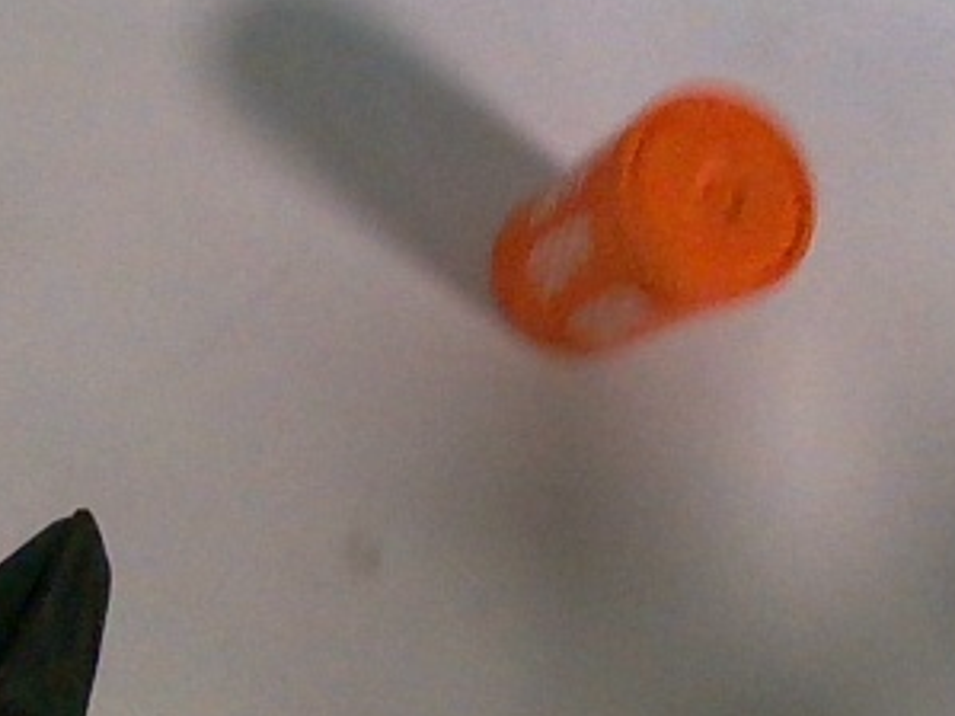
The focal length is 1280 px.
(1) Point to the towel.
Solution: No towel in view
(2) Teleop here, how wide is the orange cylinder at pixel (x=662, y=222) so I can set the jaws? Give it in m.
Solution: 0.039
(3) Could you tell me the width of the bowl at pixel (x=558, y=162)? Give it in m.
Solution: Not in frame
